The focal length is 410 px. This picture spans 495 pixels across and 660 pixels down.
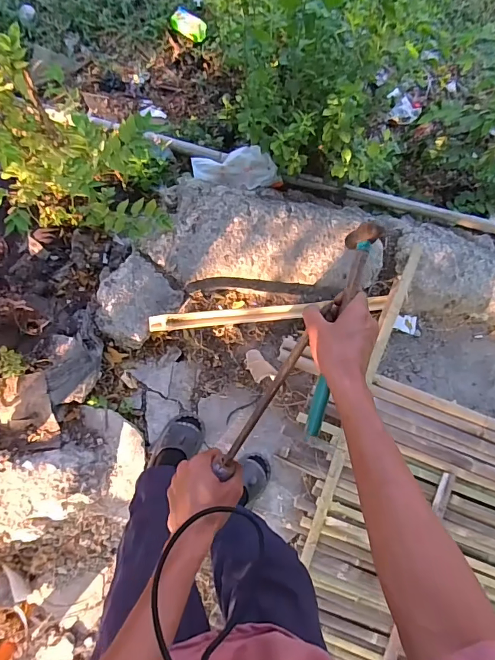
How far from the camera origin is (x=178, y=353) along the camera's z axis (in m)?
1.497

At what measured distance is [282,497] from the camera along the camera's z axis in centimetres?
144.4

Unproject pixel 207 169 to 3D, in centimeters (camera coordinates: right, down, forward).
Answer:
(-17.4, -70.1, 181.1)

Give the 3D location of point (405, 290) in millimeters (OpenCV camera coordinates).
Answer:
(594, -148, 1559)

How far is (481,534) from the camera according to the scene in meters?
1.492

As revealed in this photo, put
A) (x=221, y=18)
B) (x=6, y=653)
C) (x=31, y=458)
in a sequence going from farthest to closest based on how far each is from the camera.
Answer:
(x=221, y=18) > (x=6, y=653) > (x=31, y=458)

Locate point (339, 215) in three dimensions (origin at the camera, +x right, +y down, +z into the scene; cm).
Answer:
(35.0, -43.5, 156.8)

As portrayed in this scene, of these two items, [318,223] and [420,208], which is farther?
[420,208]

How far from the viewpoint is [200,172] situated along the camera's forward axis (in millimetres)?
1814

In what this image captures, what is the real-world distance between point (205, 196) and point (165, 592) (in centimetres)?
134.1

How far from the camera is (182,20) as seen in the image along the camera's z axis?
7.085ft

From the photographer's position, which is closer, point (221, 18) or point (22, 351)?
point (22, 351)

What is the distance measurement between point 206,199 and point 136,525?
1.118m

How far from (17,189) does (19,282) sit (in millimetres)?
327

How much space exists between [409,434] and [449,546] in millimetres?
1206

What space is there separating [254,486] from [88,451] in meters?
0.545

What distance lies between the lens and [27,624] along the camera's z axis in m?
1.395

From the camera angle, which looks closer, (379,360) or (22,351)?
(22,351)

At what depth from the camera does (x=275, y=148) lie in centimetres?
136.1

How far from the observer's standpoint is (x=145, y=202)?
1.439 metres

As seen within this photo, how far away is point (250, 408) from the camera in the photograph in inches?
58.98

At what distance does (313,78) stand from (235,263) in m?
0.767

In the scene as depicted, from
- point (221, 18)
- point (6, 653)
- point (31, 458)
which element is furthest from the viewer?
point (221, 18)
